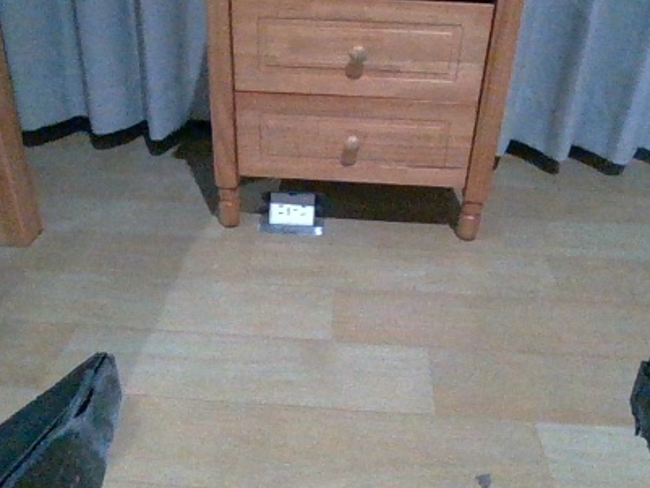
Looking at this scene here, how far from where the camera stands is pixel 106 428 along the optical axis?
0.095 m

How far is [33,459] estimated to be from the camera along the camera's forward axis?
2.96 inches

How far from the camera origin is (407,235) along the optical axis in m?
1.154

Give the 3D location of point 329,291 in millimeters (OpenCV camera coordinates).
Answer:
(7, 74, 1016)

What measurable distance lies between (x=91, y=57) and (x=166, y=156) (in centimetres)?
25.4

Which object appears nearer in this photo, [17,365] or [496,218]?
[17,365]

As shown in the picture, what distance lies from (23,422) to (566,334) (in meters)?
0.950

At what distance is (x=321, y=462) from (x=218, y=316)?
0.305 meters

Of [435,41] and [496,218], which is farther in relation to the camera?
[496,218]

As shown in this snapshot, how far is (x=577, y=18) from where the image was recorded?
3.818 feet

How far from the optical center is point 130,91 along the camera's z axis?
1.308 metres

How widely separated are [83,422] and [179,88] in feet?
4.225

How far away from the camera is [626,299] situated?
3.343 ft

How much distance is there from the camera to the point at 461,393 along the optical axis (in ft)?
2.729

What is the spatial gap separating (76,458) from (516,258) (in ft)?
3.553

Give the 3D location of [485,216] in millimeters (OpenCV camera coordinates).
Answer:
(297, -51, 1206)

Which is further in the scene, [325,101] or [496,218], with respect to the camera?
[496,218]

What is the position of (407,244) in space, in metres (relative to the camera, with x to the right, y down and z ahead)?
(0.144, 0.000, 1.135)

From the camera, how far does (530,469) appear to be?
72.8 centimetres

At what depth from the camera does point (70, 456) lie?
0.083 metres

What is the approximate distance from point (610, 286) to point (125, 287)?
772mm
